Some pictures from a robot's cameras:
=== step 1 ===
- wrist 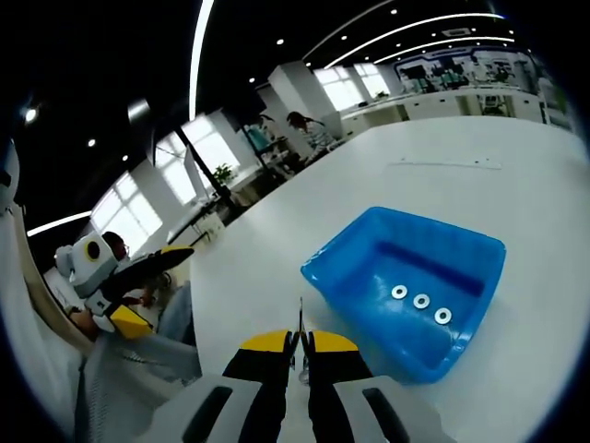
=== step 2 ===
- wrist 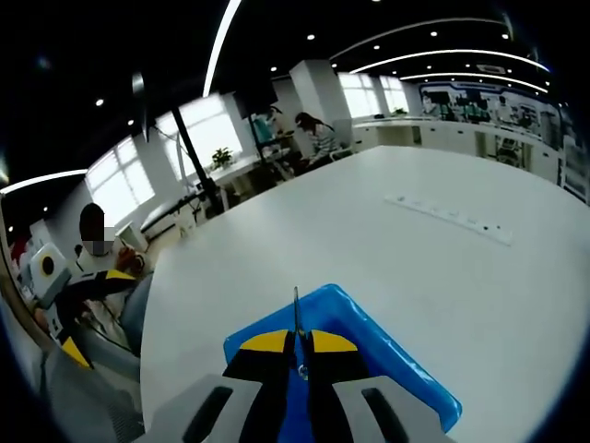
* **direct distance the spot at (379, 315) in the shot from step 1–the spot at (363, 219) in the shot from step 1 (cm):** 11.4
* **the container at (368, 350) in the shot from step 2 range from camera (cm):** 14.9
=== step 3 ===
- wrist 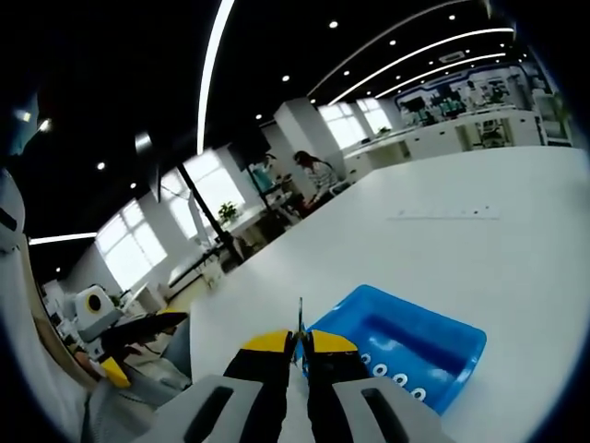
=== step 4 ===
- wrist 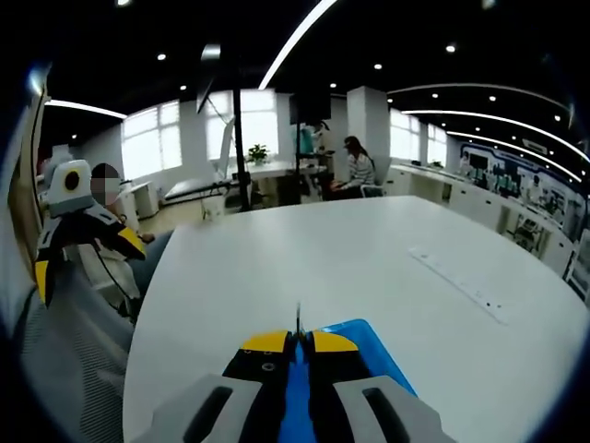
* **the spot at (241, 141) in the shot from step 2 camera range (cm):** 376.7
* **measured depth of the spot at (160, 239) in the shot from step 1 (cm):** 349.3
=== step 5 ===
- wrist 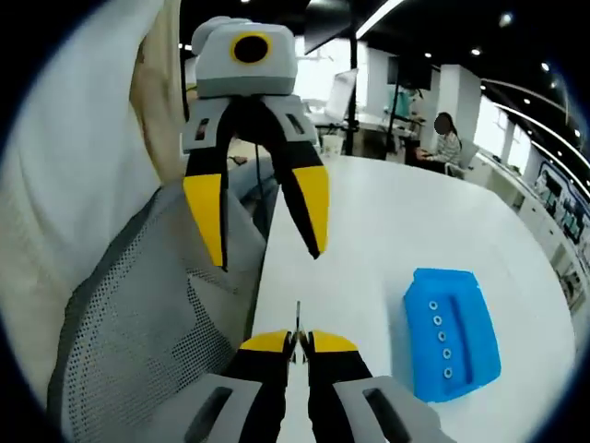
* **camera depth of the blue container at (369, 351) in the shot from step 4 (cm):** 16.9
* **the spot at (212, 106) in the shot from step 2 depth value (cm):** 318.9
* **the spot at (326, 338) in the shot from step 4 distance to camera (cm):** 9.5
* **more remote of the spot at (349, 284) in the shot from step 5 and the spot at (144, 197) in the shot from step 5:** spot at (349, 284) in the shot from step 5
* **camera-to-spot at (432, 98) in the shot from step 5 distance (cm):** 259.9
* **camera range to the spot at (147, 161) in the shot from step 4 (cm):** 307.1
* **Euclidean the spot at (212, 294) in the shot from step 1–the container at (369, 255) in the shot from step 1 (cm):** 31.2
